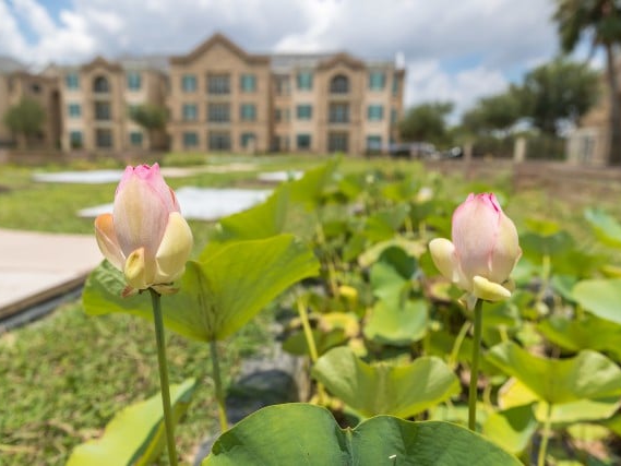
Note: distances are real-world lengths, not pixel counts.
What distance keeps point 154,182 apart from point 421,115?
31.0m

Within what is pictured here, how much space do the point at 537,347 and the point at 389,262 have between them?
30.0 inches

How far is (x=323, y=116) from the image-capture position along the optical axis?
2764cm

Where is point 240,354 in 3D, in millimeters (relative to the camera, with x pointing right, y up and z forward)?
(-235, -408, 1487)

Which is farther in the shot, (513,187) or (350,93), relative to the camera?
(350,93)

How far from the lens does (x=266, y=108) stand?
89.3 feet

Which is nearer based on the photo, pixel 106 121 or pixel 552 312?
pixel 552 312

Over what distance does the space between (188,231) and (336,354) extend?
1.21 ft

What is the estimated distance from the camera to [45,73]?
31.0 m

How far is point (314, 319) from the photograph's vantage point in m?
1.58

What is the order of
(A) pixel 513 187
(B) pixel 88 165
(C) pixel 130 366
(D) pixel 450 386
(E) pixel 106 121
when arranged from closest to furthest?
1. (D) pixel 450 386
2. (C) pixel 130 366
3. (A) pixel 513 187
4. (B) pixel 88 165
5. (E) pixel 106 121

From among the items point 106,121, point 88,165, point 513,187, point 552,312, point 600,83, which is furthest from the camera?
point 106,121

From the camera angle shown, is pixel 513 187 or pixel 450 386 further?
pixel 513 187

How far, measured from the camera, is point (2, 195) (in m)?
5.75

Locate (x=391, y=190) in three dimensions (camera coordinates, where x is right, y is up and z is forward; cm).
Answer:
(40, 21, 218)

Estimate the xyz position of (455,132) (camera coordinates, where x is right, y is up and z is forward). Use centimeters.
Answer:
(1041, 721, 3208)

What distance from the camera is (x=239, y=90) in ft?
88.8

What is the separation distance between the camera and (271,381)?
1232 mm

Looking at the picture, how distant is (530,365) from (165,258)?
0.68m

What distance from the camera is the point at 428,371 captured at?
652 mm

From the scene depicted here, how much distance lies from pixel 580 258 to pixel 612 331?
1.63 feet

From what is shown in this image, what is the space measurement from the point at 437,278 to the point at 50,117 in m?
36.0

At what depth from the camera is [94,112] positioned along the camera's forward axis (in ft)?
94.8
